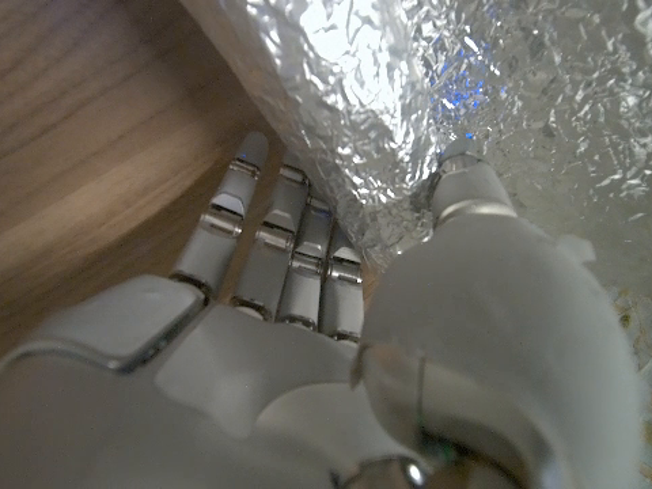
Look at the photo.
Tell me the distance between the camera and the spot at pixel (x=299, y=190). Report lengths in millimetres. 131 mm from the camera.
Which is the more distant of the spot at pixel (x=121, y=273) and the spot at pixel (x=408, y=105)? The spot at pixel (x=121, y=273) is the farther one.
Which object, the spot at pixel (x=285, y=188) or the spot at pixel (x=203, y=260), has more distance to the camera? The spot at pixel (x=285, y=188) is further away.
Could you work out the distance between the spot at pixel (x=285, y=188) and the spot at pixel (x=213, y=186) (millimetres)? Somewhere around 62 mm.
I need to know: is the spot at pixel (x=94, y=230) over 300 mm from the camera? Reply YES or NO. NO
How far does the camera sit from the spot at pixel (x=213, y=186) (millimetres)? I'd estimate 169 mm.
